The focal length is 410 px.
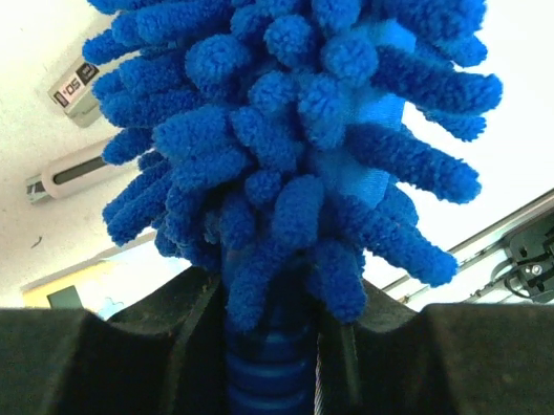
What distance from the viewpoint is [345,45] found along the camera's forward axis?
0.231 feet

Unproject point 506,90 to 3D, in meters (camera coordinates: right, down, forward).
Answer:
(0.218, -0.111, 0.386)

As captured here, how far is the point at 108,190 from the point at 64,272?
76mm

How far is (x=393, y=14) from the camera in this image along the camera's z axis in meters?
0.072

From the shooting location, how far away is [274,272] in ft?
0.284

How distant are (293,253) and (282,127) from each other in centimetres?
2.6

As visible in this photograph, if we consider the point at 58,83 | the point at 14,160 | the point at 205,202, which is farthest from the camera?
the point at 14,160

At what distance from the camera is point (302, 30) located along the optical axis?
7.2 cm

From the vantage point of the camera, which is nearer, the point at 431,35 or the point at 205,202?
the point at 431,35

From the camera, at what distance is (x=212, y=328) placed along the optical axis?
85mm

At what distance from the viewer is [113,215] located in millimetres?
103

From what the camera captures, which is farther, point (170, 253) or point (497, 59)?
point (497, 59)

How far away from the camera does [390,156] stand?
0.077 meters

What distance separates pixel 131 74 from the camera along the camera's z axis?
9.0 cm

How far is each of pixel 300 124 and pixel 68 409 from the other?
0.060 metres

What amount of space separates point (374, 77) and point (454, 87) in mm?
15

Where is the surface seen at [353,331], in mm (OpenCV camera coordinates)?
(12, 20, 66)

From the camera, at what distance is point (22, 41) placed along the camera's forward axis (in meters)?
0.333

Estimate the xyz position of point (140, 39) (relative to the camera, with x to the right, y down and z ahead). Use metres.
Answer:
(-0.030, -0.037, 0.088)

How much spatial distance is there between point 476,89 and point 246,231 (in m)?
0.050

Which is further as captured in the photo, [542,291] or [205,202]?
[542,291]

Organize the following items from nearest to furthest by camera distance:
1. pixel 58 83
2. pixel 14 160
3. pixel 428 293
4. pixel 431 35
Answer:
pixel 431 35 < pixel 58 83 < pixel 14 160 < pixel 428 293

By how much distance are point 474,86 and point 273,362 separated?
0.069 meters
